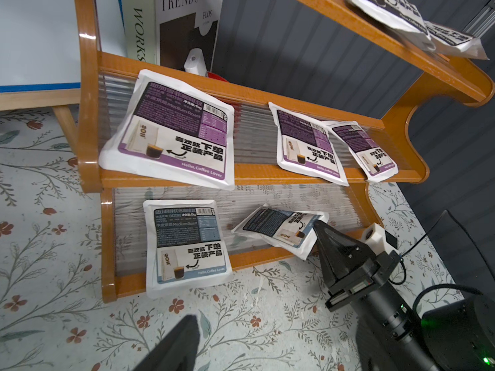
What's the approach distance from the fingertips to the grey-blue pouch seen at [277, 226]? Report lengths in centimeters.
20.7cm
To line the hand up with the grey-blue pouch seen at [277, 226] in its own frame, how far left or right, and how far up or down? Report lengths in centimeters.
right: 0.2cm, down: 9.0cm
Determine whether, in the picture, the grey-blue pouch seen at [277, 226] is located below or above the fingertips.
above
